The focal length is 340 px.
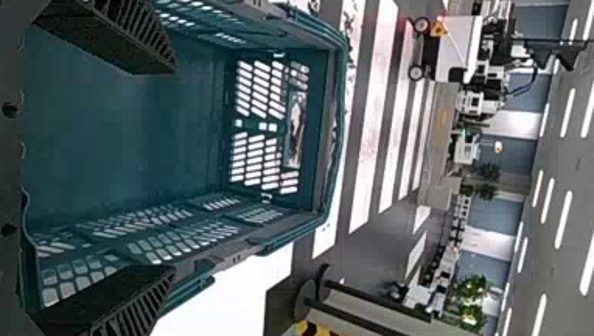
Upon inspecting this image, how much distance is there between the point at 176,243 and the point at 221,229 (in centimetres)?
4.6

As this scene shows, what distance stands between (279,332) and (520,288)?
34.441ft

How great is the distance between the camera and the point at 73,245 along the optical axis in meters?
0.255

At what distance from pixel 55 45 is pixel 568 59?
644.6 cm

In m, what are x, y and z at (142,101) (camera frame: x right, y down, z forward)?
(-0.147, -0.063, 0.322)

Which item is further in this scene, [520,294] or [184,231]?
[520,294]

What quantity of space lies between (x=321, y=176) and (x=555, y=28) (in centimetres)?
1476.3

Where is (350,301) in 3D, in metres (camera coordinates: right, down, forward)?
(0.493, 1.223, 3.074)

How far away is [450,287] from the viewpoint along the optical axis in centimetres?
994.6

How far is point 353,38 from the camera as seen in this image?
8.309 ft

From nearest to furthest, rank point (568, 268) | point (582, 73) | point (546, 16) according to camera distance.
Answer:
point (568, 268) → point (582, 73) → point (546, 16)

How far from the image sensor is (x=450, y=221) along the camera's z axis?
12.966 meters

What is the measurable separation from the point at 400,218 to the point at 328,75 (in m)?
5.145

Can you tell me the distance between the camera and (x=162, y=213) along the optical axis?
336 mm

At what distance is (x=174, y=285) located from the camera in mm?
216

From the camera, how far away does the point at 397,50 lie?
3.540 metres

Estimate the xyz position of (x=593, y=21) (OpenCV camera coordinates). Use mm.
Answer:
(6772, -3364, 7536)

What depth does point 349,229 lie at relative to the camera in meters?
3.203

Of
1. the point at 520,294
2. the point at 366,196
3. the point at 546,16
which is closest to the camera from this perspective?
the point at 366,196

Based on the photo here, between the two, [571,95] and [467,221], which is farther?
[467,221]

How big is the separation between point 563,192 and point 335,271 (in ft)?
23.279

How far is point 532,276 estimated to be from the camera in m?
8.597

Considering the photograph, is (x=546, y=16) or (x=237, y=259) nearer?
(x=237, y=259)
